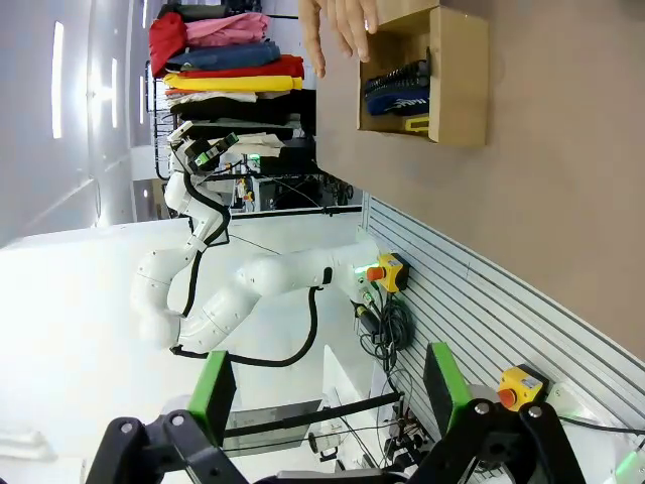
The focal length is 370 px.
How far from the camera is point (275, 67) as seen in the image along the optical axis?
1.836 m

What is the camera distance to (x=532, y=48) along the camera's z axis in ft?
1.097

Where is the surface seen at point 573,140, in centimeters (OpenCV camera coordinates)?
(27.0, -11.6, 31.4)

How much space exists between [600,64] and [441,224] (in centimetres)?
36.0

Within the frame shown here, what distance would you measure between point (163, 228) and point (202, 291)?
2.191 ft

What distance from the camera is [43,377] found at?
5.901ft

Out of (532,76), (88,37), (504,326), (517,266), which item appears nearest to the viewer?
(532,76)

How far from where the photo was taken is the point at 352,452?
1.153m

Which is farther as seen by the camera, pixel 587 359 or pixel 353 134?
pixel 353 134

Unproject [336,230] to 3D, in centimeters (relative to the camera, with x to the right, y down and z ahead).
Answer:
(5.0, -7.0, 138.1)

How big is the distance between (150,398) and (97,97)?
3.730 meters

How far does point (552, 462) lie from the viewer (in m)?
0.068

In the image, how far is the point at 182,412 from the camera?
0.096 meters

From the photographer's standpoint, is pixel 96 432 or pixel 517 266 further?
pixel 96 432

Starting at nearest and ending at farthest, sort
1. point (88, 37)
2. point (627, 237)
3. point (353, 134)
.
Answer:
point (627, 237) → point (353, 134) → point (88, 37)

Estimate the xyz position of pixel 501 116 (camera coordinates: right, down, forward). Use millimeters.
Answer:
(231, -171, 413)

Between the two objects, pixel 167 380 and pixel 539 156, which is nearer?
pixel 539 156

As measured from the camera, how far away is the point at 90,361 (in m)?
1.842

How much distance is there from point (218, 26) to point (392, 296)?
1.791 m

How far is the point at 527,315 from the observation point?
0.556 metres

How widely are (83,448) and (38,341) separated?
104.8 cm

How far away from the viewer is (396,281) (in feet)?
3.033

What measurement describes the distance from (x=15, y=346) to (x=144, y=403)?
972 mm
